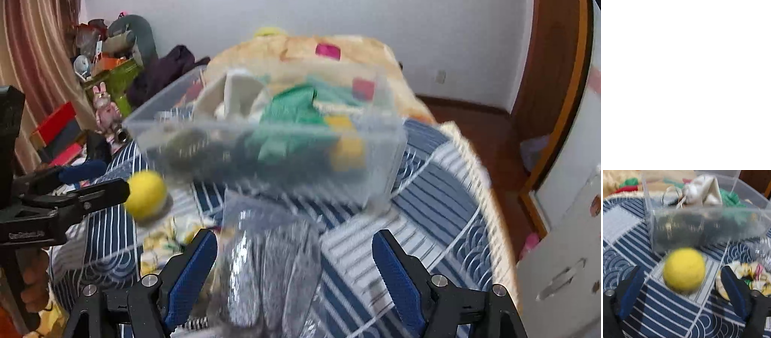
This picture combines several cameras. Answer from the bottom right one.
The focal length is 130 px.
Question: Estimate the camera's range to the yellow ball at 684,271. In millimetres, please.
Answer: about 125 millimetres

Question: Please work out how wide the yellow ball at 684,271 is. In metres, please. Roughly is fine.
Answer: about 0.05 metres

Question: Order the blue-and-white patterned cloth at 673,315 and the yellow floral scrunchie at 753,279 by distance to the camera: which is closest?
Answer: the blue-and-white patterned cloth

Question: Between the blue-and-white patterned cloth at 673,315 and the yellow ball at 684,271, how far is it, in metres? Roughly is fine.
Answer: about 0.05 metres

